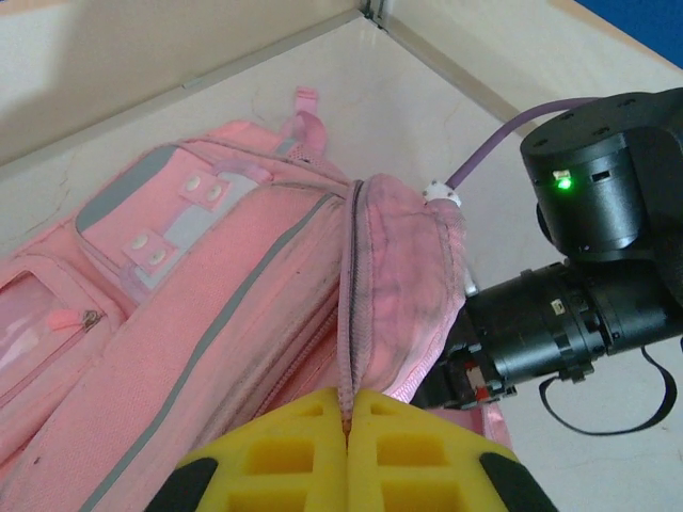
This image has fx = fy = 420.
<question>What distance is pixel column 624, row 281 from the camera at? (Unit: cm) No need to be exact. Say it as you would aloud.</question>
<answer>nineteen centimetres</answer>
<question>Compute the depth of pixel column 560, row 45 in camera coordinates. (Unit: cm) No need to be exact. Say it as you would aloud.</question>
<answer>forty-nine centimetres</answer>
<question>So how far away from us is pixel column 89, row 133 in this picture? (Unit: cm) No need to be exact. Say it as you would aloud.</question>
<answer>forty-six centimetres</answer>
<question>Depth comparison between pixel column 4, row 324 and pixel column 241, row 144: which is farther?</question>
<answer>pixel column 241, row 144</answer>
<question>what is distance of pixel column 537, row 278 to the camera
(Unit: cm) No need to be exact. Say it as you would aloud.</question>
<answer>twenty-one centimetres</answer>
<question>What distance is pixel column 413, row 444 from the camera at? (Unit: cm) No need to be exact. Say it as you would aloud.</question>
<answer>seven centimetres</answer>
